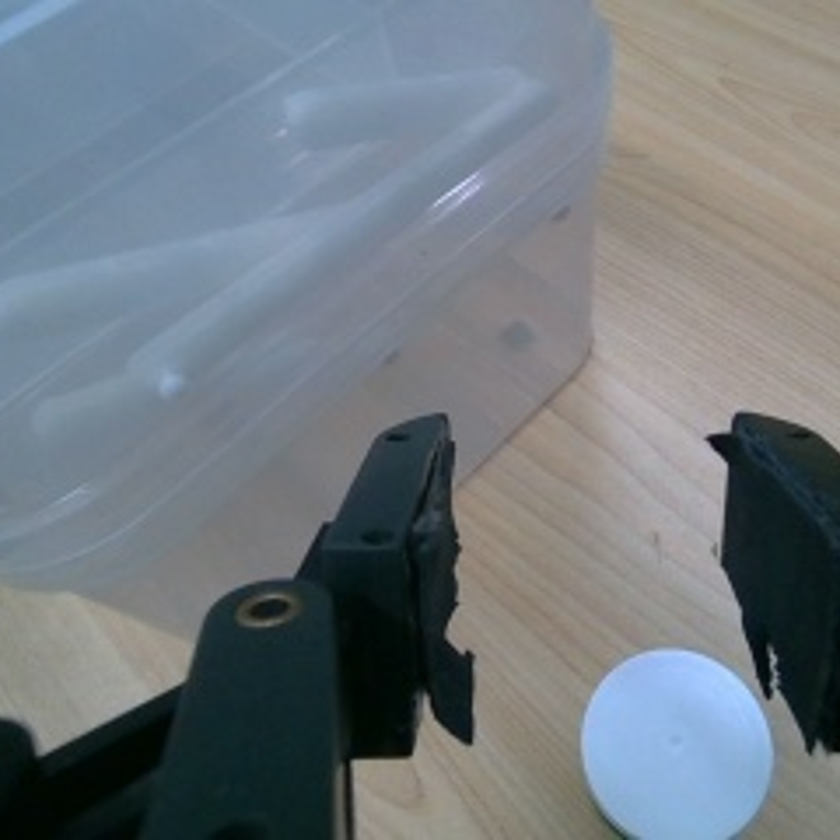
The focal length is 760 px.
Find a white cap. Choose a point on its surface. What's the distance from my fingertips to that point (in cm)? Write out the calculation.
Where the fingertips would meet: at (586, 478), depth ~ 11.2 cm
White cap: at (673, 736), depth ~ 15.9 cm
Ahead = object depth - fingertip depth = 15.9 - 11.2 = 4.7 cm
Right of the fingertips ~ 2.2 cm
Down from the fingertips ~ 5.8 cm
Distance = sqrt(ahead**2 + right**2 + down**2) = sqrt(4.7**2 + 2.2**2 + 5.8**2) = 7.8 cm
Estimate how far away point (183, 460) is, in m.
0.146
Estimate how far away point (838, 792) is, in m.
0.199
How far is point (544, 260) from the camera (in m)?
0.206
